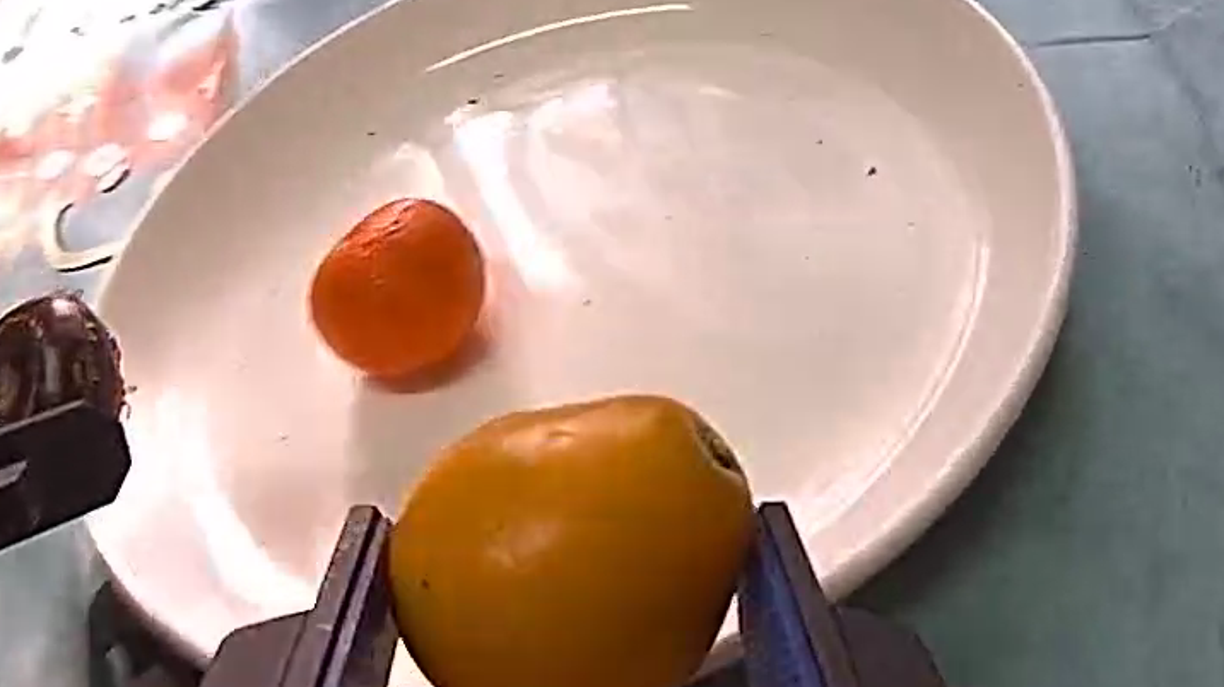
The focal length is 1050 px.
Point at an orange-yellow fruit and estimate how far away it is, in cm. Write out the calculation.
Location: (395, 299)
Opposite edges: (337, 355), (466, 226)
Span in the image = sqrt((466 - 337)^2 + (355 - 226)^2) = 182 px
Real span ≈ 4.4 cm
Distance = focal length * real span / span in the image = 1050 * 4.4 / 182 = 25.4 cm
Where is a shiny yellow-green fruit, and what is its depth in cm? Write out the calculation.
Location: (566, 554)
Opposite edges: (395, 601), (750, 542)
Span in the image = sqrt((750 - 395)^2 + (601 - 542)^2) = 360 px
Real span ≈ 3.9 cm
Distance = focal length * real span / span in the image = 1050 * 3.9 / 360 = 11.4 cm
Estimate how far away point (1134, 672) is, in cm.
15.9
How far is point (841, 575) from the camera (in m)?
0.160
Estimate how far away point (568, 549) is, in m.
0.104
